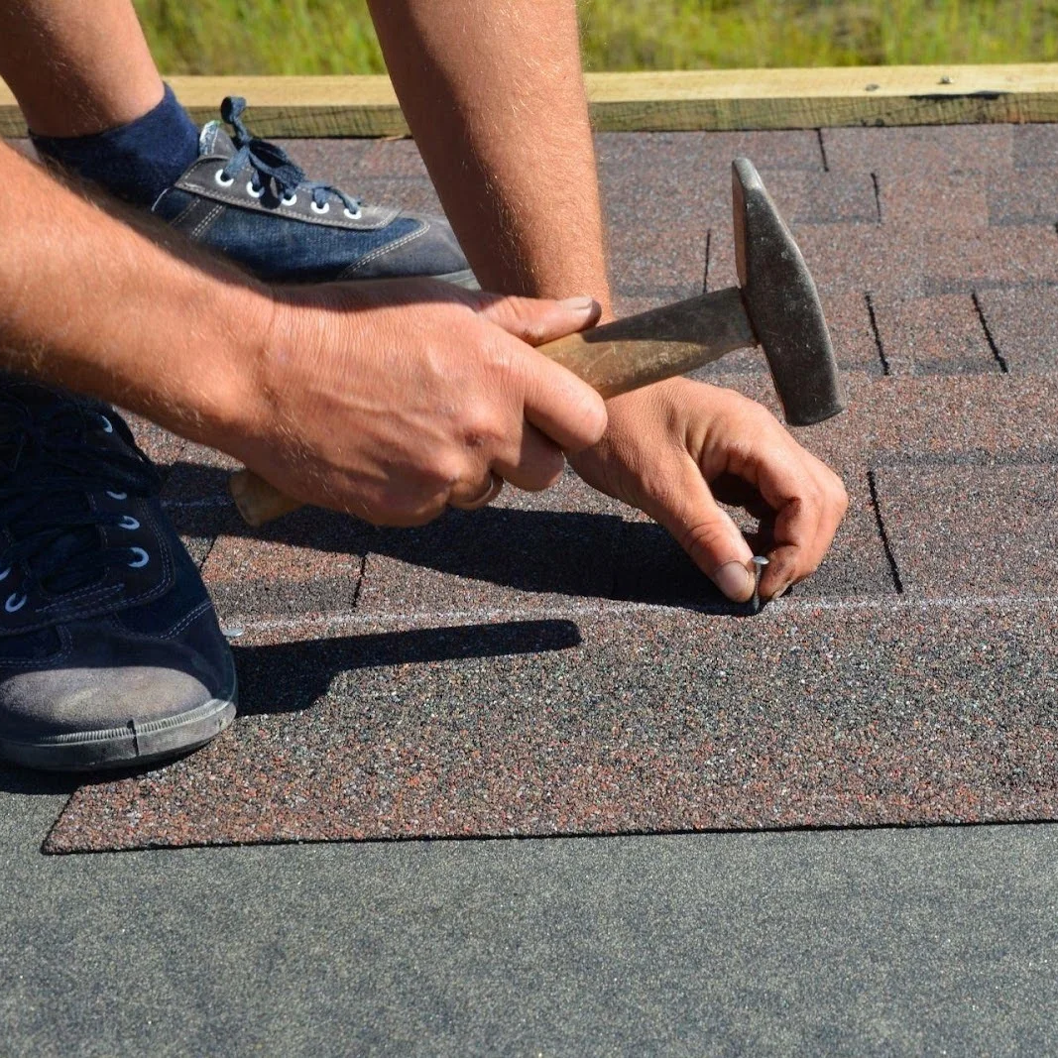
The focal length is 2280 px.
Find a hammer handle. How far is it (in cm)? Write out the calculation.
Position in the image: (594, 364)
Edges: (237, 502), (742, 311)
Apparent size = √((742 - 237)² + (502 - 311)²) = 540 px
Real size ≈ 24.6 cm
Distance = focal length × real size / apparent size = 2280 × 24.6 / 540 = 103.9 cm
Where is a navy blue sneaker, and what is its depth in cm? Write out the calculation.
Position in the image: (297, 217)
Edges: (179, 176), (475, 281)
Apparent size = √((475 - 179)² + (281 - 176)²) = 314 px
Real size ≈ 19.1 cm
Distance = focal length × real size / apparent size = 2280 × 19.1 / 314 = 138.7 cm
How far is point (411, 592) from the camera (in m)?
1.186
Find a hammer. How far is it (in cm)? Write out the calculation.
Position in the image: (690, 335)
Edges: (234, 502), (814, 288)
Apparent size = √((814 - 234)² + (502 - 288)²) = 618 px
Real size ≈ 28.2 cm
Distance = focal length × real size / apparent size = 2280 × 28.2 / 618 = 104.0 cm
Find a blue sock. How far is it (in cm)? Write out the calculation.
Position in the image: (131, 153)
Edges: (48, 159), (198, 143)
Apparent size = √((198 - 48)² + (159 - 143)²) = 151 px
Real size ≈ 9.1 cm
Distance = focal length × real size / apparent size = 2280 × 9.1 / 151 = 137.4 cm
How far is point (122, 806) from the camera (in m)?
1.045
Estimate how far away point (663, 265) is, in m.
1.541
